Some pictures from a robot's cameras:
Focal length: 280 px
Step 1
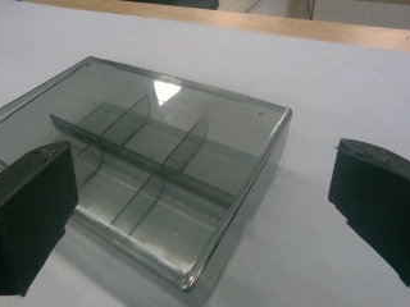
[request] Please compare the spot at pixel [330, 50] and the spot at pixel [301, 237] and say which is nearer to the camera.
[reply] the spot at pixel [301, 237]
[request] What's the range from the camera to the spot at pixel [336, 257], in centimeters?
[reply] about 16.3 cm
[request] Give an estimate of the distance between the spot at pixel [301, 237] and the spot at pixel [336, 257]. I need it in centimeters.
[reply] about 2.0 cm
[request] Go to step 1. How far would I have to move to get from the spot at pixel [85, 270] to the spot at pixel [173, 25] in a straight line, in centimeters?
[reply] about 34.8 cm
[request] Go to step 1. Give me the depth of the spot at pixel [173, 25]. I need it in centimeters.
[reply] about 39.7 cm
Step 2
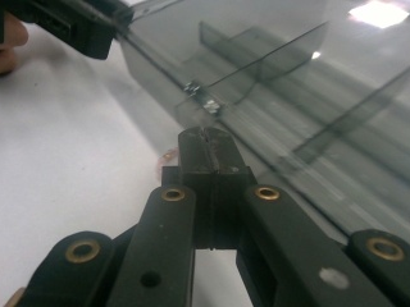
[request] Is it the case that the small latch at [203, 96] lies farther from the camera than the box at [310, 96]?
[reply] no
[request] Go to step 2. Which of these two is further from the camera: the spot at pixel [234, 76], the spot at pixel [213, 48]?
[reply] the spot at pixel [213, 48]
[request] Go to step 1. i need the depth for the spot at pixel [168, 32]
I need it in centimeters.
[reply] about 38.0 cm
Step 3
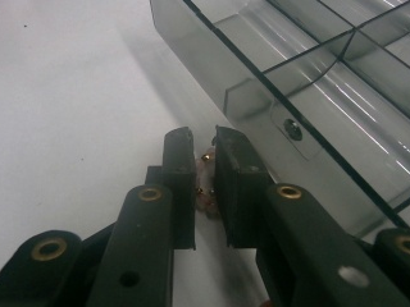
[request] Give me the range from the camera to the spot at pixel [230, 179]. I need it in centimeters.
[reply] about 7.6 cm
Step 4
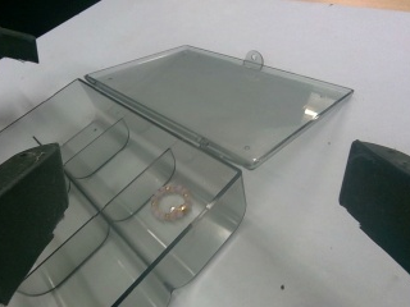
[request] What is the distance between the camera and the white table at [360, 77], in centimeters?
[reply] about 22.8 cm
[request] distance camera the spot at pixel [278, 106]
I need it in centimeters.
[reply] about 22.5 cm
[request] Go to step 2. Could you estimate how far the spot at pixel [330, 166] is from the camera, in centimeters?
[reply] about 14.9 cm
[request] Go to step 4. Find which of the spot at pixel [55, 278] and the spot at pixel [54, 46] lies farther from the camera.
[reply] the spot at pixel [54, 46]
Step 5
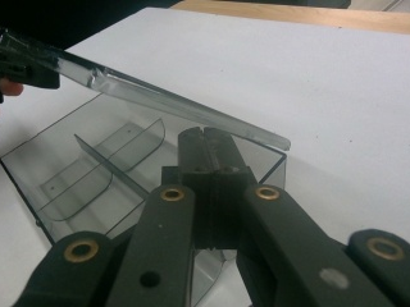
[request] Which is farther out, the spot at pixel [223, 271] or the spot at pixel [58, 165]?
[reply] the spot at pixel [58, 165]
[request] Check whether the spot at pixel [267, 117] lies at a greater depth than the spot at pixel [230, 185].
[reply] yes
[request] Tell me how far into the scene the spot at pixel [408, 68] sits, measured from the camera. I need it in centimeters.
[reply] about 26.7 cm
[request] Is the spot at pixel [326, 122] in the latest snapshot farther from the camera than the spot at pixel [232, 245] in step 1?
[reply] yes
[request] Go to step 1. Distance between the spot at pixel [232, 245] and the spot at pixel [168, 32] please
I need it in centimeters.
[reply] about 31.5 cm
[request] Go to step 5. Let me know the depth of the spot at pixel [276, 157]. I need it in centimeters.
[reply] about 16.3 cm
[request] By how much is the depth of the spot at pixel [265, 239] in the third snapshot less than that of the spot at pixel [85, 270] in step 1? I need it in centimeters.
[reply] 9.2 cm
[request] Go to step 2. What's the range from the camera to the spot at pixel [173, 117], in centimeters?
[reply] about 16.8 cm
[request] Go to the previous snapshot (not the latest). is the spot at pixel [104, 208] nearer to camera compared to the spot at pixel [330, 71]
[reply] yes
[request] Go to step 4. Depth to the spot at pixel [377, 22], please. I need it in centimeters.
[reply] about 27.0 cm
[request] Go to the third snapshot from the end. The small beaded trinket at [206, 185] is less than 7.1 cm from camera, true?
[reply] no
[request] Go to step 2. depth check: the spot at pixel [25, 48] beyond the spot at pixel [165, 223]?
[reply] yes
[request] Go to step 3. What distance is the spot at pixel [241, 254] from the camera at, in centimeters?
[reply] about 9.8 cm
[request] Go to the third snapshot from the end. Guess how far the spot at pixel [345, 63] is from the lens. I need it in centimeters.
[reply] about 12.8 cm
